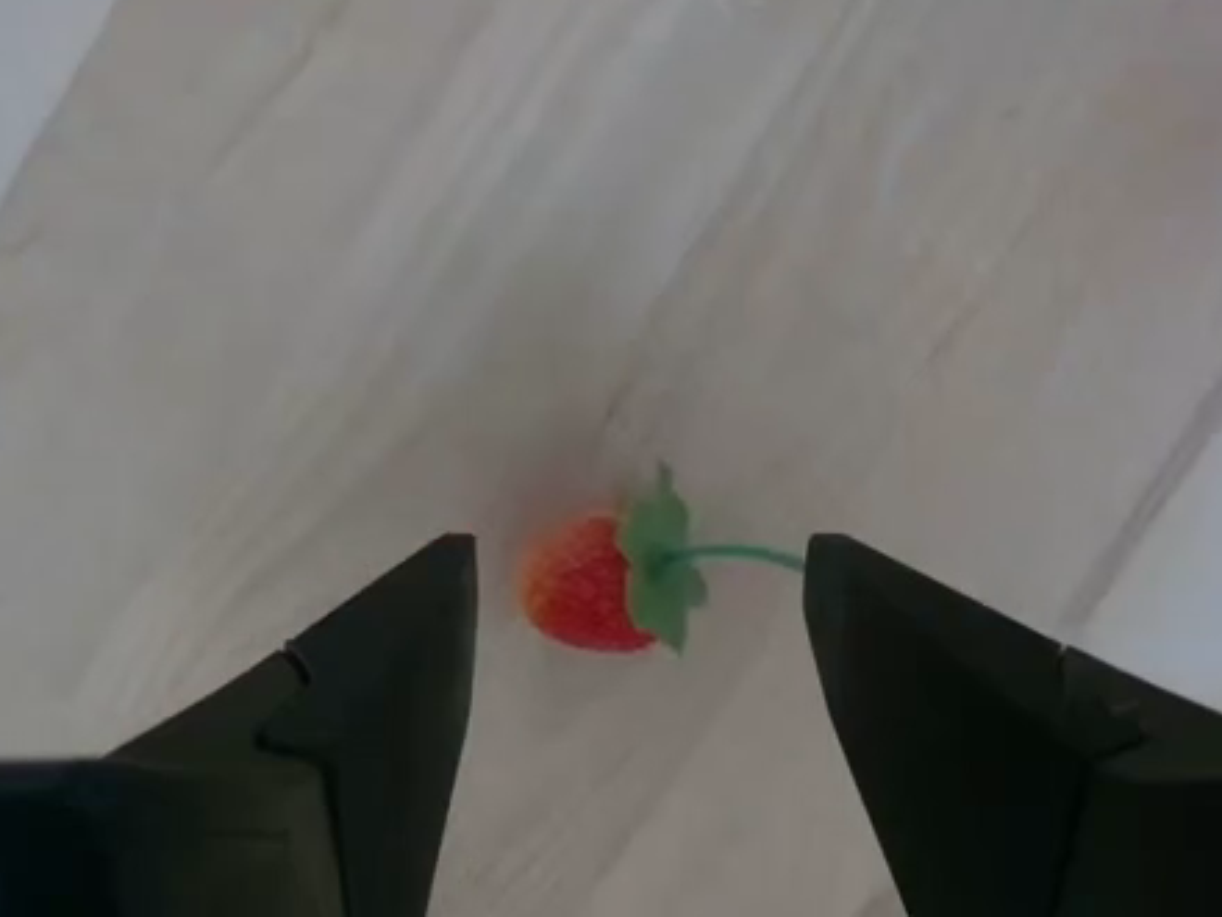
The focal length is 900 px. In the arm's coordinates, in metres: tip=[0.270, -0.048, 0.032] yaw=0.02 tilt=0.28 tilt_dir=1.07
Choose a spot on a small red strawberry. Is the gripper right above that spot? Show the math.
Small red strawberry: pixel (598, 584)
Spot straight below the gripper: (607, 529)
Gap right in the image ≈ -0.001 m
Gap up in the image ≈ -0.008 m
Image right, in the arm's axes = (cos(yaw), sin(yaw)) = (cos(0.02), sin(0.02)) = (1.000, 0.020)
Image up, in the arm's axes = (-sin(yaw), cos(yaw)) = (-0.020, 1.000)
Move = gap right × image right + gap up × image up = -0.001 × (1.000, 0.020) + (-0.008) × (-0.020, 1.000) = (-0.001, -0.008) m
New position = tip + move = (0.270, -0.048) + (-0.001, -0.008) = (0.269, -0.056) m
Distance to move = √((-0.001)² + (-0.008)²) = 0.008 m
Lined up (within 0.02 m)? 0.008 < 0.02, so yes
